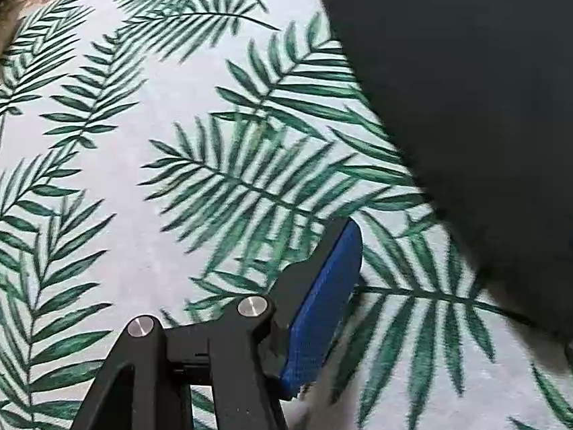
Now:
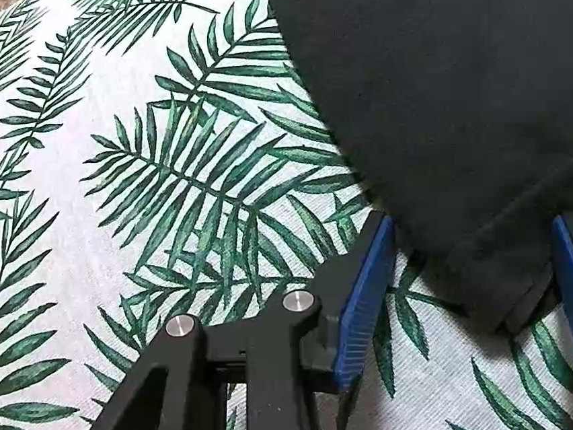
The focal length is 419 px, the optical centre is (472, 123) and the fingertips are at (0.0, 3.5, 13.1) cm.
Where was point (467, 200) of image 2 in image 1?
[530, 221]
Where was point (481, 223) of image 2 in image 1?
[543, 241]
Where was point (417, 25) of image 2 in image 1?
[477, 57]
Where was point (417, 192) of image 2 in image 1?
[486, 213]
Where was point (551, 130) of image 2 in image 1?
out of view
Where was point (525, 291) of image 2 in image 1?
out of view
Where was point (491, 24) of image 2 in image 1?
[543, 58]
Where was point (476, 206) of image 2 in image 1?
[538, 227]
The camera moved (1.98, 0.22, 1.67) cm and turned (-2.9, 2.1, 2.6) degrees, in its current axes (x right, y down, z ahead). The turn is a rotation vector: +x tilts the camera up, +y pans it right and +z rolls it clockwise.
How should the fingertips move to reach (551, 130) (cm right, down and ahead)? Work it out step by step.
Same point in image 1: out of view, so can't triangulate
Estimated depth ≈ 13.4 cm
Right of the camera = (x - centre x) · depth / focal length = (551 - 472) · 13.4 / 419 = 2.5 cm
Down from the camera = (y - centre y) · depth / focal length = (130 - 123) · 13.4 / 419 = 0.2 cm
Offset = (right, down, depth) - fingertips = (2.5, 0.2, 13.4) - (0.0, 3.5, 13.1) = (2.5, -3.3, 0.3) cm
Between the fingers? no
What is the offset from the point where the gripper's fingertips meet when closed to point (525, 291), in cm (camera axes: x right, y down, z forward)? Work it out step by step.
Same point in image 1: out of view, so can't triangulate
Estimated depth ≈ 11.3 cm
Right of the camera ≈ 1.5 cm
Down from the camera ≈ 4.8 cm
Offset = (right, down, depth) - fingertips = (1.5, 4.8, 11.3) - (0.0, 3.5, 13.1) = (1.5, 1.3, -1.8) cm
Between the fingers? yes
